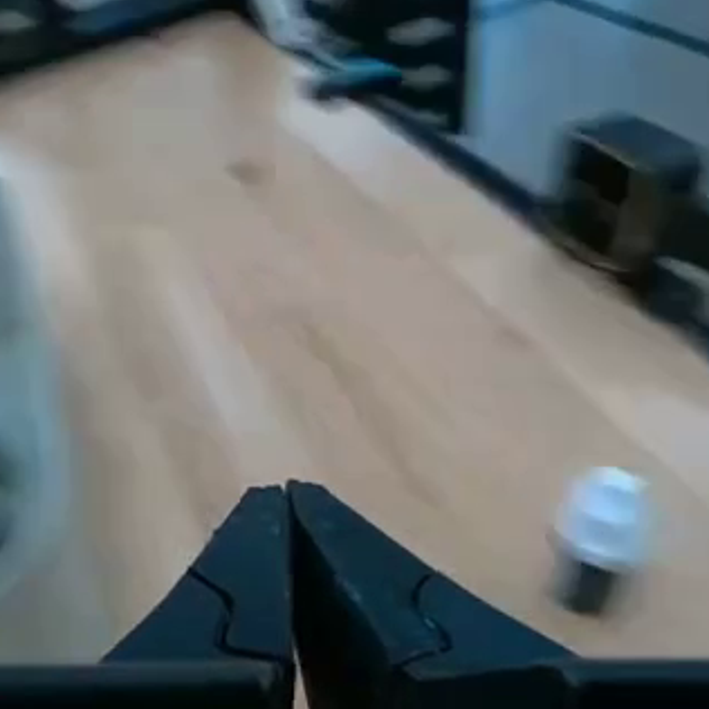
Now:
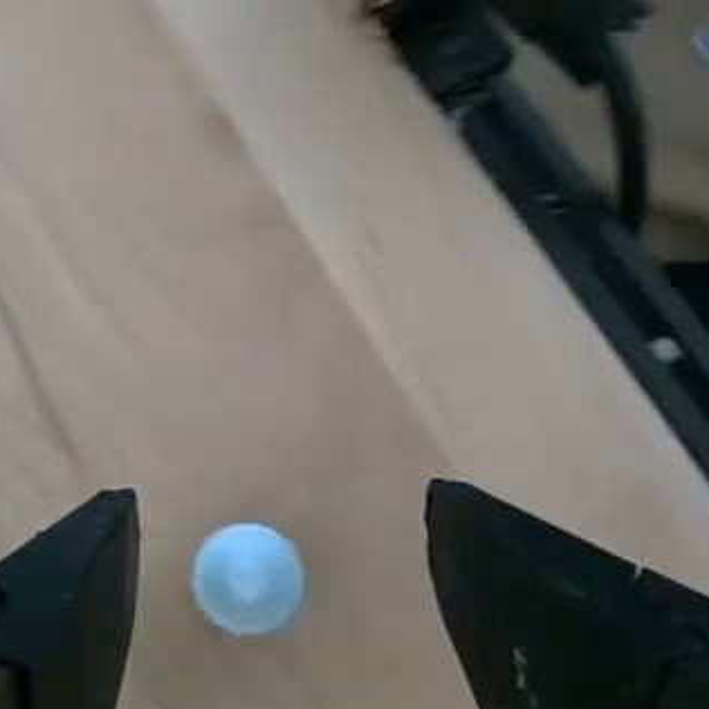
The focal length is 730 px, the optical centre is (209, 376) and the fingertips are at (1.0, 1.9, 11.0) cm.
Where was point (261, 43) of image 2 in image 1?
[538, 295]
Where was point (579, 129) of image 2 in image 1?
out of view
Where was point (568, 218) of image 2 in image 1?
out of view
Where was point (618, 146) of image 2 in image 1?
out of view
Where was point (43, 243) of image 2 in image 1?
[400, 393]
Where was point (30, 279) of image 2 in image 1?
[392, 412]
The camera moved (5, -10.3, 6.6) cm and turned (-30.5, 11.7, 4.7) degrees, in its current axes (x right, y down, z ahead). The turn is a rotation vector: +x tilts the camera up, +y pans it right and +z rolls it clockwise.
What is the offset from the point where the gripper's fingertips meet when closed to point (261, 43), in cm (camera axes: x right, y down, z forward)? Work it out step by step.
Match in image 1: (538, 295)
Lens distortion: small
With the camera's turn undone = (538, 295) rotated by (30.5, -11.7, -4.7) degrees = (398, -173)
Parallax in y = -173 - 43 = -216 px
Pixels from centre = -173 - 376 = -549 px
Depth = (focal length * move down - pixels from centre * move ahead) / parallax = (730 * (-10.3) - (-549) * 6.6) / (-216) = (-7519 - (-3623.4)) / (-216) = -3895.6 / (-216) = 18.0 cm
Right of the camera = (x - centre x) * depth / focal length = (261 - 209) * 18.0 / 730 = 1.3 cm
Down from the camera = (y - centre y) * depth / focal length = (43 - 376) * 18.0 / 730 = -8.2 cm
From the fingertips = (right, down, depth) - fingertips = (1.3, -8.2, 18.0) - (1.0, 1.9, 11.0) = (0.3, -10.1, 7.0) cm
Would the fingertips close on that exact spot? no
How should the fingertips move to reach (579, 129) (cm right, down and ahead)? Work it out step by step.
Match in image 1: out of view, so can't triangulate
Depth: about 16.8 cm
Right of the camera = (x - centre x) * depth / focal length = (579 - 209) * 16.8 / 730 = 8.5 cm
Down from the camera = (y - centre y) * depth / focal length = (129 - 376) * 16.8 / 730 = -5.7 cm
From the fingertips = (right, down, depth) - fingertips = (8.5, -5.7, 16.8) - (1.0, 1.9, 11.0) = (7.5, -7.6, 5.8) cm
Would the fingertips close on that exact spot? no
